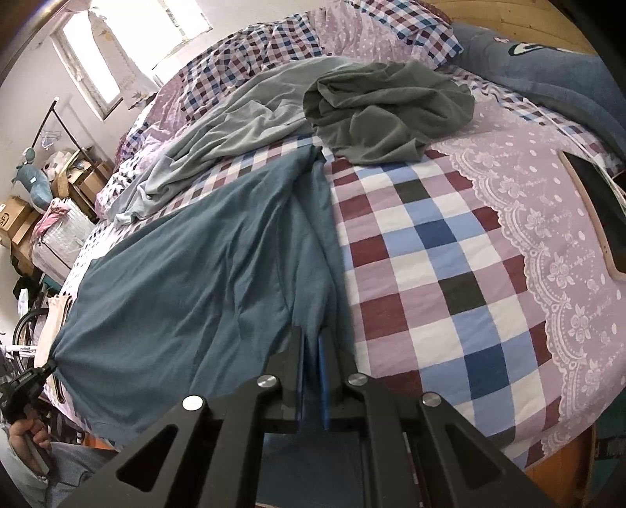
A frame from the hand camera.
Between the point at x=407, y=369 and the point at x=208, y=222, the one closer to the camera is the point at x=407, y=369.
Between the point at x=356, y=83 and the point at x=172, y=322, the one closer to the camera is the point at x=172, y=322.
Between the point at x=409, y=275 and the point at x=400, y=220, the one closer to the camera is the point at x=409, y=275.
From the viewpoint of this photo, the point at x=298, y=410 is 71 millimeters away.
